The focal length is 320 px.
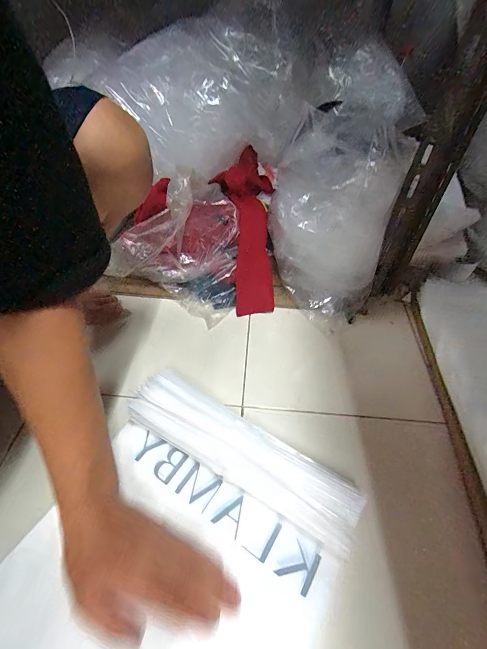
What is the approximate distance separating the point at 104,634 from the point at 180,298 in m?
0.460

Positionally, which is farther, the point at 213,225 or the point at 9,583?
the point at 213,225

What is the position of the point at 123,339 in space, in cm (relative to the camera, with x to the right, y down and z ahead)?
(-21.4, 2.7, 56.5)

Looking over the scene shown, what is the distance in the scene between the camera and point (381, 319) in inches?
23.64

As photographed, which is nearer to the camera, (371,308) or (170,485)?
(170,485)

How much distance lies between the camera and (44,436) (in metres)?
0.291

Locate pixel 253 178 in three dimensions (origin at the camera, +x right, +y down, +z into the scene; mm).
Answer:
(22, -308, 671)

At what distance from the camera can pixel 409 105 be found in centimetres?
72.5

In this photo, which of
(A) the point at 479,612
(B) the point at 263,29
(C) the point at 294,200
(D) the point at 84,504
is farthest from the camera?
(B) the point at 263,29

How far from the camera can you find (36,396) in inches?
11.31

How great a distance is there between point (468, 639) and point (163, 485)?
0.347 metres

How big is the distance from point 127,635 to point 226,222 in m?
0.552

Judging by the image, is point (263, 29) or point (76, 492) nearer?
point (76, 492)

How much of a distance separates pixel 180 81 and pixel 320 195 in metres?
0.328

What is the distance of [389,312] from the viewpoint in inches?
24.14

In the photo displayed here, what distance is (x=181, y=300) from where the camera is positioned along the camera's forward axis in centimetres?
60.4

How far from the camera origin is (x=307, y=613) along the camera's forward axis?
31.7 cm

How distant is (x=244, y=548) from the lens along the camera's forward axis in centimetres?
34.7

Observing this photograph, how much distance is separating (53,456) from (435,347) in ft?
1.836

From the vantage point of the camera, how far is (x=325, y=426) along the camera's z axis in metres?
0.459

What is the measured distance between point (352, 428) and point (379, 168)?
14.48 inches

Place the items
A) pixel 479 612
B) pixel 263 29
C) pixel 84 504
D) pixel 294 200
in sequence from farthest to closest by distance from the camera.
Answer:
pixel 263 29, pixel 294 200, pixel 479 612, pixel 84 504

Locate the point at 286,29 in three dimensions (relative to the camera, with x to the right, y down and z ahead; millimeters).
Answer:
(73, -503, 540)
